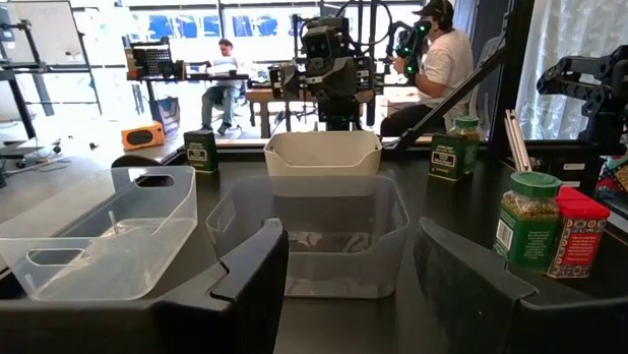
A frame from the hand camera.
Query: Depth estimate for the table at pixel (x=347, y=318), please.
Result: 33.6 cm.
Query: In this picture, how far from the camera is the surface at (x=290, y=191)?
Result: 44.6 cm.
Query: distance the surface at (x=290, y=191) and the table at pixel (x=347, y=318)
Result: 18.0 cm.
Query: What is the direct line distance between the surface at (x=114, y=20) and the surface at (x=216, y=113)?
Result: 143.8 cm.
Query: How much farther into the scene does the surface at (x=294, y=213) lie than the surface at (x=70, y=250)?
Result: 11.7 cm.
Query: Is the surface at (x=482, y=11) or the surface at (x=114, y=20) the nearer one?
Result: The surface at (x=482, y=11).
